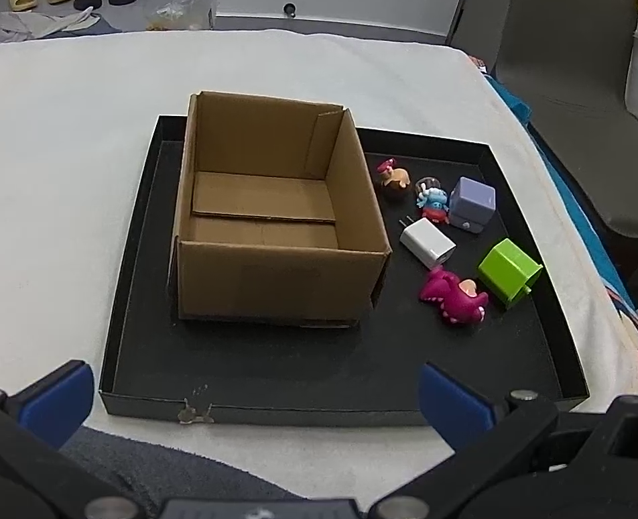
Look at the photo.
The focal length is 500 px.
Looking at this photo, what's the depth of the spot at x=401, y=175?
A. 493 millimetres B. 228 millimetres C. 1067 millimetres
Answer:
A
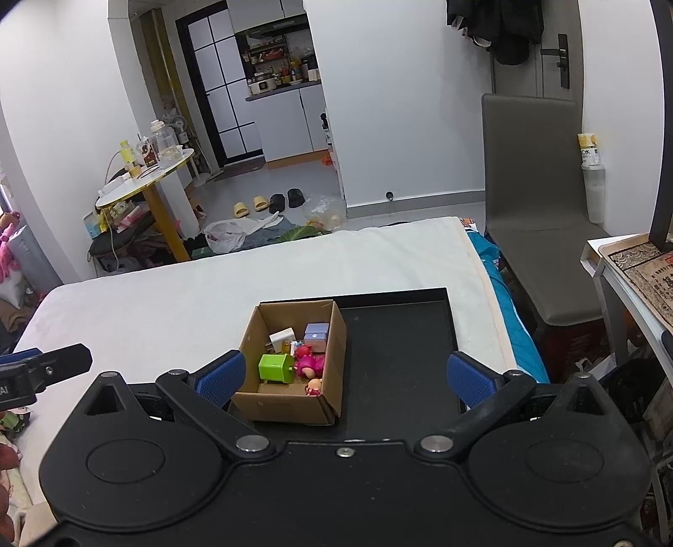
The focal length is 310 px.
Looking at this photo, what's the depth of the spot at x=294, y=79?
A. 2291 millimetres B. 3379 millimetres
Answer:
A
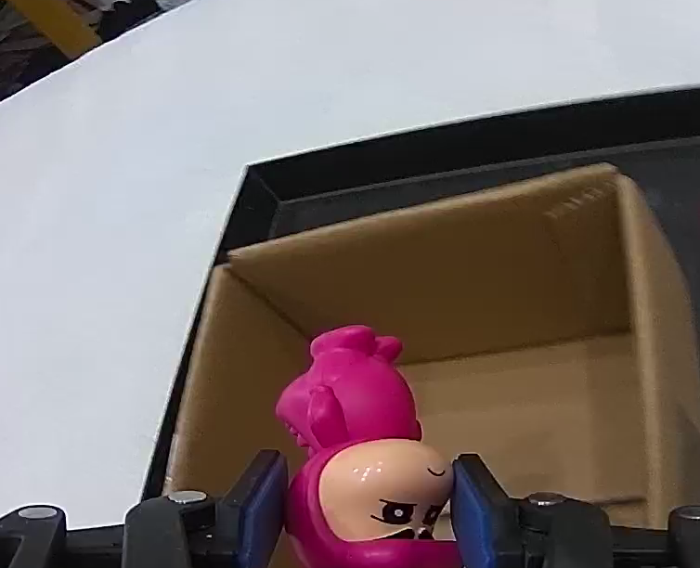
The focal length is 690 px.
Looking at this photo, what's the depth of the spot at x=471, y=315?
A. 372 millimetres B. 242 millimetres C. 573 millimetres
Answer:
B
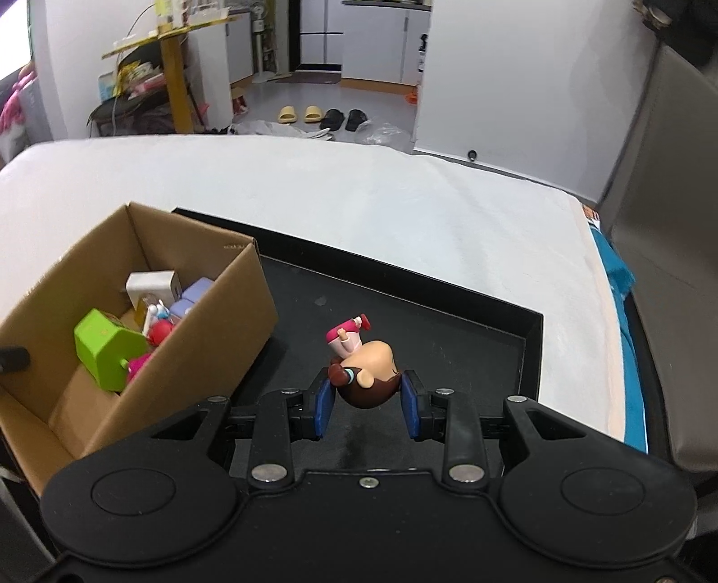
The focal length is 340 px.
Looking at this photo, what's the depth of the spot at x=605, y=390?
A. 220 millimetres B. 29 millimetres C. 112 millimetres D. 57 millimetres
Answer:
A
